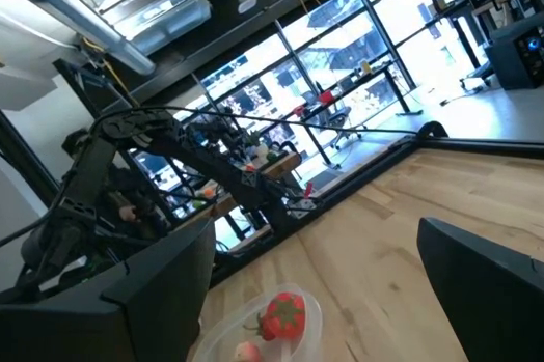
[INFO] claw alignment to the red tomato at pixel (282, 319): left 2.5 cm; down 25.1 cm
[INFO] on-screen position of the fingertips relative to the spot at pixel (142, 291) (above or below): above
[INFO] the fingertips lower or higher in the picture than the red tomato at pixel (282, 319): higher
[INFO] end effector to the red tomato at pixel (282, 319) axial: 22.1 cm
